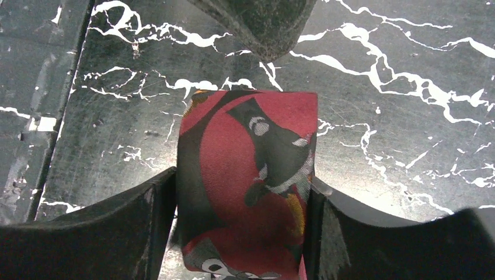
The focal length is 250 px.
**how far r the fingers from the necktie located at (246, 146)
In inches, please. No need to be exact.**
Something like 2 inches.

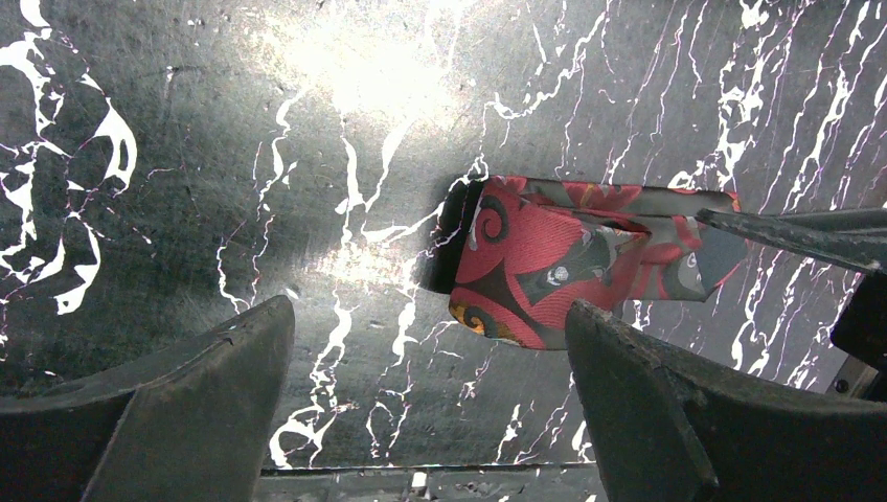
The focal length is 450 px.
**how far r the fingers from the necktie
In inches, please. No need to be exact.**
Something like 3 inches.

